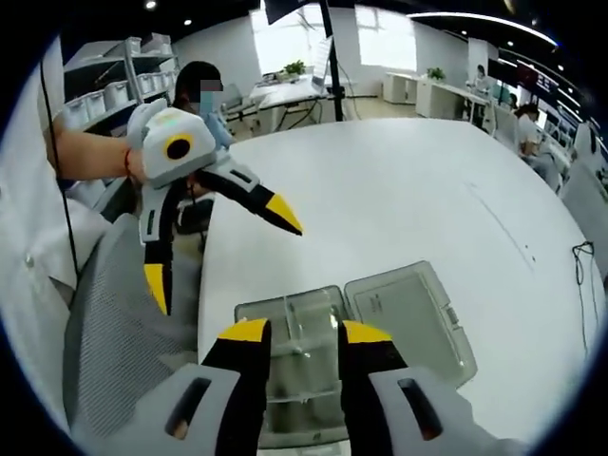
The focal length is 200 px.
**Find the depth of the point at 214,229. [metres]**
about 0.357 meters

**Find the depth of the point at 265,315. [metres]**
about 0.216 meters

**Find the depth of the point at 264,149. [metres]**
about 0.572 meters

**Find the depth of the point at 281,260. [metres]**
about 0.290 meters

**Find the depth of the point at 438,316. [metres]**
about 0.177 meters

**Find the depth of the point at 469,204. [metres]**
about 0.310 meters

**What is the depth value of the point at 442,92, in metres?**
about 2.234 meters

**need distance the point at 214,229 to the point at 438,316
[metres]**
about 0.385 meters

